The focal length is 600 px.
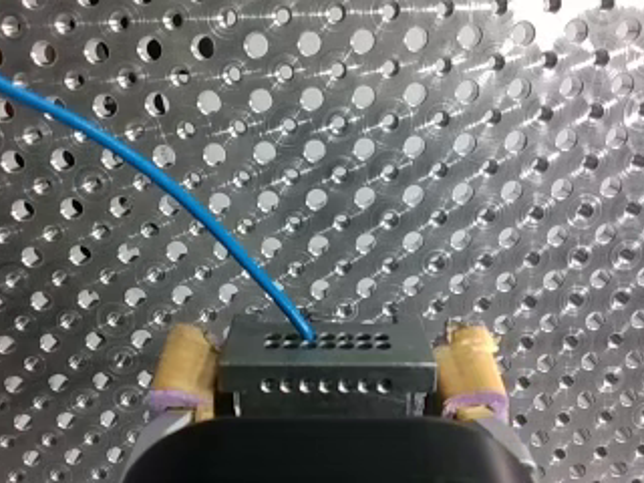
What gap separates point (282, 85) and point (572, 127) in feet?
0.391

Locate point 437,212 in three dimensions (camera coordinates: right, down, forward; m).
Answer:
(0.049, -0.012, 0.257)

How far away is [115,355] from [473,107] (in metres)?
0.187

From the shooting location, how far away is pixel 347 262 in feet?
0.861

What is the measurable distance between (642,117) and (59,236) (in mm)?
246

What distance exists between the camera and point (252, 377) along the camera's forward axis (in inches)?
4.43

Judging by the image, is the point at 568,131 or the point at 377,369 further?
the point at 568,131

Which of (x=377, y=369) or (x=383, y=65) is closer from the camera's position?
(x=377, y=369)

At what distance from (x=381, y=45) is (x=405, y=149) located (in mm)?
42

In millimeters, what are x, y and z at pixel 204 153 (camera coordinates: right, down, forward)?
(-47, -35, 245)

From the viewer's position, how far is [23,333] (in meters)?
0.266

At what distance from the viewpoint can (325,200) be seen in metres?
0.252

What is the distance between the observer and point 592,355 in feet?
0.912

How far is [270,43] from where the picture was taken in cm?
23.3

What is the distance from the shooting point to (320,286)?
0.264m

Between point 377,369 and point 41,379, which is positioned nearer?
point 377,369

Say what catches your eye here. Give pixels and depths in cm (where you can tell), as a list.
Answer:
- blue cable [190, 204]
- perforated table [548, 151]: 25.2 cm
- black connector [325, 373]: 11.0 cm

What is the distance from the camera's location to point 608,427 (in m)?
0.288
